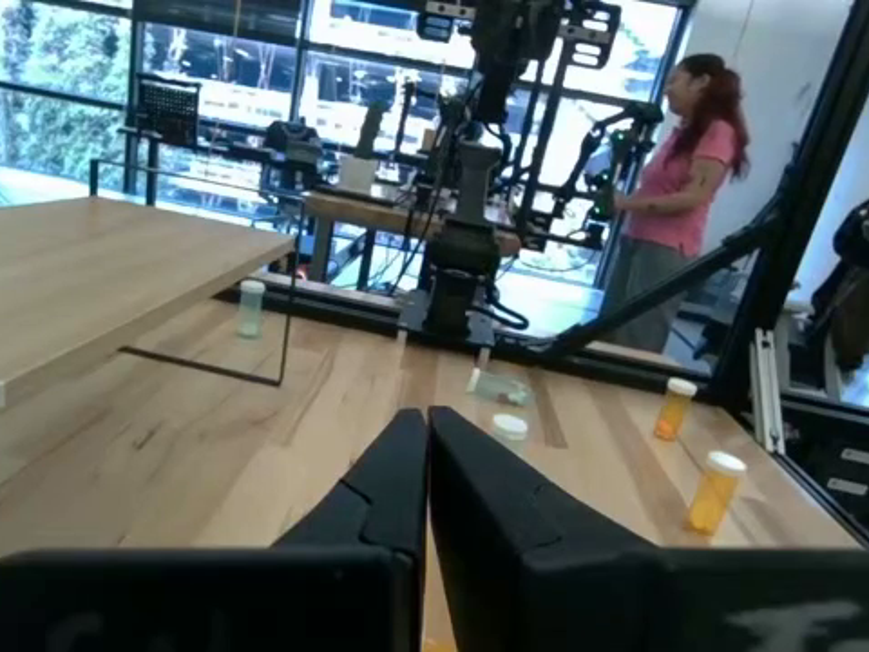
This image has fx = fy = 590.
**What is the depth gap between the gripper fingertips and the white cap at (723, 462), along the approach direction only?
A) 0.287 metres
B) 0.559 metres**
A

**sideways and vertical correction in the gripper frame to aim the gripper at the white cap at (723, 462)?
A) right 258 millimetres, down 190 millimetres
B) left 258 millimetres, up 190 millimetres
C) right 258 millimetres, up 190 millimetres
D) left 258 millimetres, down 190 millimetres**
A

